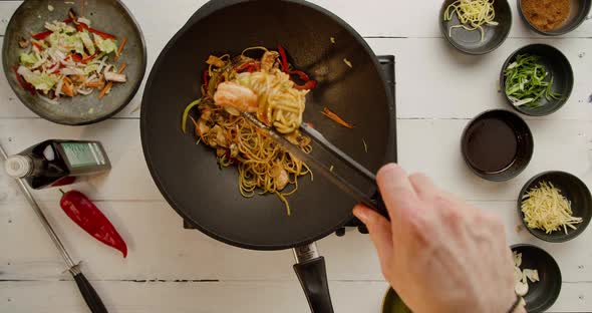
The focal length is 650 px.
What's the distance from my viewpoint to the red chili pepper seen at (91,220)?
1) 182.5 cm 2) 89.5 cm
2) 89.5 cm
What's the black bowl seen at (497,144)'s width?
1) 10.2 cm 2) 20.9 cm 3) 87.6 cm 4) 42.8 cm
1) 10.2 cm
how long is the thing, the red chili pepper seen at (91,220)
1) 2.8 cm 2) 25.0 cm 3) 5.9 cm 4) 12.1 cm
4) 12.1 cm
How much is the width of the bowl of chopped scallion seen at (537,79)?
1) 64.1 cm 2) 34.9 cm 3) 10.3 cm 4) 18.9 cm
3) 10.3 cm
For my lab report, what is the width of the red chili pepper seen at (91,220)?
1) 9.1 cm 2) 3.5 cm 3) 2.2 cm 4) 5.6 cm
2) 3.5 cm
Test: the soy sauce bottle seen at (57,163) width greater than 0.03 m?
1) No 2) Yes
2) Yes
